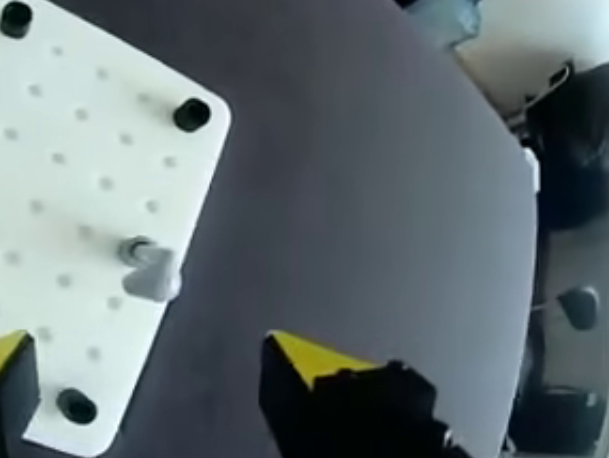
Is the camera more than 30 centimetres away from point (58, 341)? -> no
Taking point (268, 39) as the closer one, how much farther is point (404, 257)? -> around 5.0 centimetres
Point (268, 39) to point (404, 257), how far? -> around 15.1 centimetres
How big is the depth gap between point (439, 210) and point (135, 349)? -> around 15.4 centimetres
